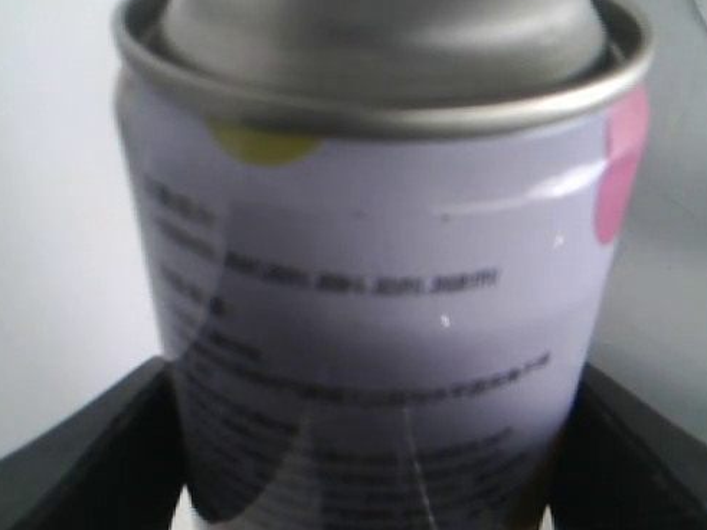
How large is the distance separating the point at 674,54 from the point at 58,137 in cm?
67.2

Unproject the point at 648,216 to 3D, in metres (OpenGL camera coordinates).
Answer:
(0.334, 0.055, -0.804)

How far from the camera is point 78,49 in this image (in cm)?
18.3

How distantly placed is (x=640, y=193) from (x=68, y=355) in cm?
73.3

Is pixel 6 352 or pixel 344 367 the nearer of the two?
pixel 344 367

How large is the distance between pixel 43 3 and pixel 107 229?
0.191 feet

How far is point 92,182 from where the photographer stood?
0.619ft

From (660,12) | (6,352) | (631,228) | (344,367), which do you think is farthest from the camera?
(631,228)

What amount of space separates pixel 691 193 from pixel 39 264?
2.440ft

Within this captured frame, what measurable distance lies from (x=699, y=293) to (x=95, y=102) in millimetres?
796

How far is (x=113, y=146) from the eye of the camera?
194mm

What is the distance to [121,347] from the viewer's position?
0.199 meters

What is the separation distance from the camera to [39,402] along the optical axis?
0.584 ft

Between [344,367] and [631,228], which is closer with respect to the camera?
[344,367]

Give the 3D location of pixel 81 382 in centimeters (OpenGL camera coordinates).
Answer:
(-7.1, -3.1, -18.8)

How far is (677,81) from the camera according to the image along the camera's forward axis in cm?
71.1

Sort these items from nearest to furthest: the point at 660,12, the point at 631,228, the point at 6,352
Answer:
the point at 6,352
the point at 660,12
the point at 631,228

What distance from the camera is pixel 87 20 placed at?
0.185 metres

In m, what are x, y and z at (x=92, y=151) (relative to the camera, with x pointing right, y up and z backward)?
(-0.069, 0.030, -0.188)

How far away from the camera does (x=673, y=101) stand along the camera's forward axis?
0.724 metres

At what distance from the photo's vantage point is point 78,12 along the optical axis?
0.598 ft

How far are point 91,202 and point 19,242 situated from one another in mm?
23

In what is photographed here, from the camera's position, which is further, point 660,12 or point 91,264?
point 660,12
